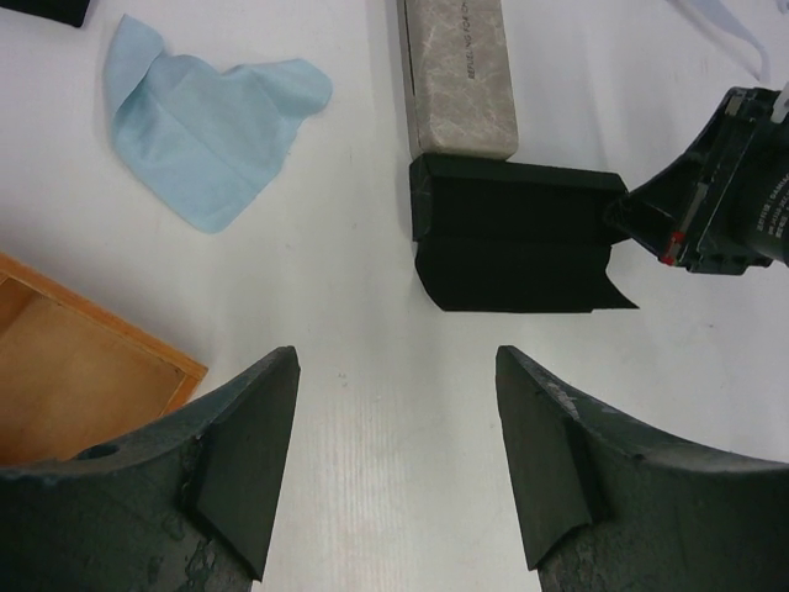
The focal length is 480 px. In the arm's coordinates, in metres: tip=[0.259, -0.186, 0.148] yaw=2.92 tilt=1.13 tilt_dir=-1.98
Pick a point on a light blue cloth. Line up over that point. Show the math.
Light blue cloth: at (210, 111)
Spot straight below the gripper: (307, 377)
Offset right in the picture ≈ -0.062 m
Offset up in the picture ≈ 0.141 m
Picture right, in the arm's axes = (cos(yaw), sin(yaw)) = (cos(2.92), sin(2.92)) = (-0.976, 0.220)
Picture up, in the arm's axes = (-sin(yaw), cos(yaw)) = (-0.220, -0.976)
Move = offset right · picture right + offset up · picture up = -0.062 · (-0.976, 0.220) + 0.141 · (-0.220, -0.976) = (0.029, -0.151) m
New position = tip + move = (0.259, -0.186) + (0.029, -0.151) = (0.288, -0.337) m
Length of the move = √(0.029² + (-0.151)²) = 0.154 m
Already lined up (within 0.02 m)? 0.154 ≥ 0.02, so no
